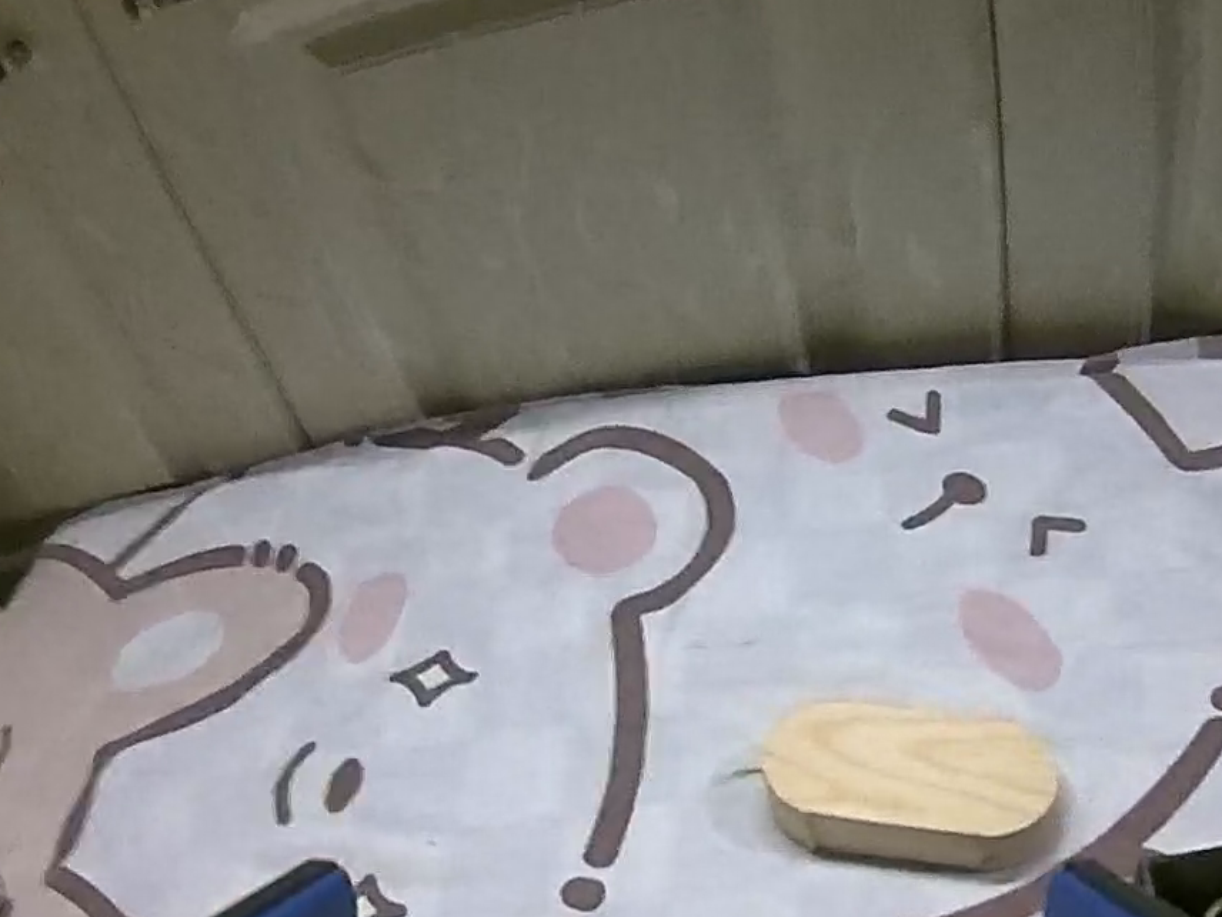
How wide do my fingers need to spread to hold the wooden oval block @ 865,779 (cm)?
4.8 centimeters or so.
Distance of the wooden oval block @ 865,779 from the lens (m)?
0.318 meters, roughly.
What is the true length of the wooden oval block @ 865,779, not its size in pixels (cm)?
Roughly 9.2 centimeters.
